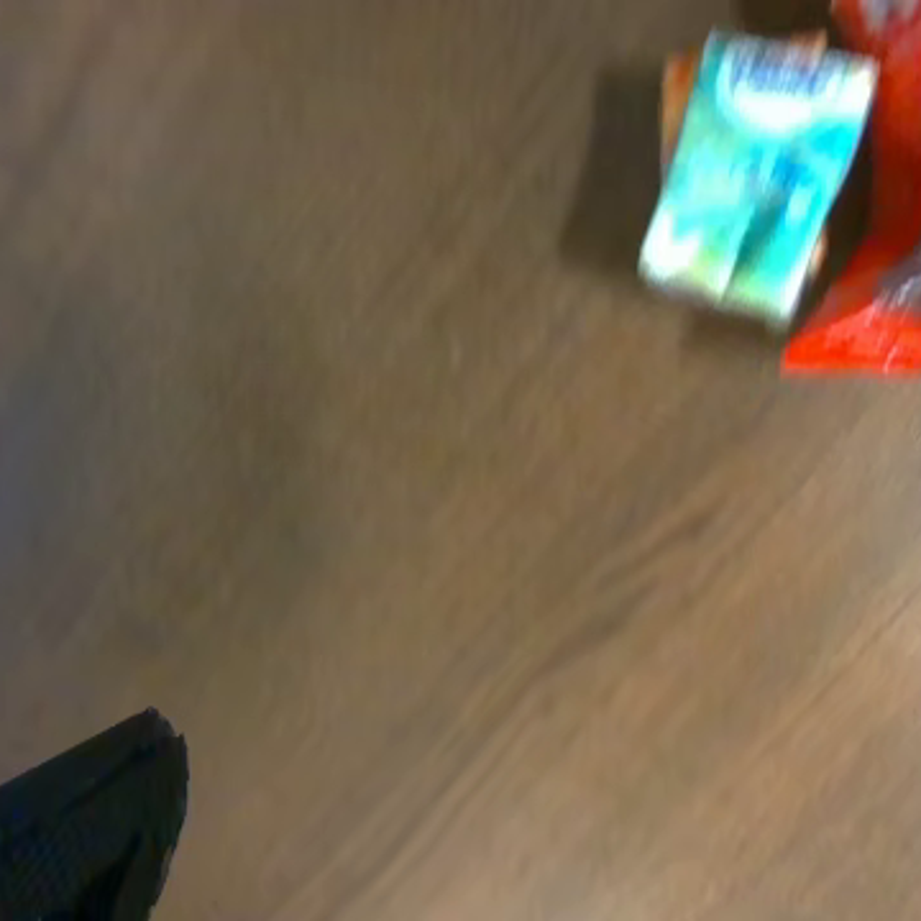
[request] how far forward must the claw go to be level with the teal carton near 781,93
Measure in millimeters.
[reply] 203 mm
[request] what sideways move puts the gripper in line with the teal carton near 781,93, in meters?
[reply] right 0.06 m
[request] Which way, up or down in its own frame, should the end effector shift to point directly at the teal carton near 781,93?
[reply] up
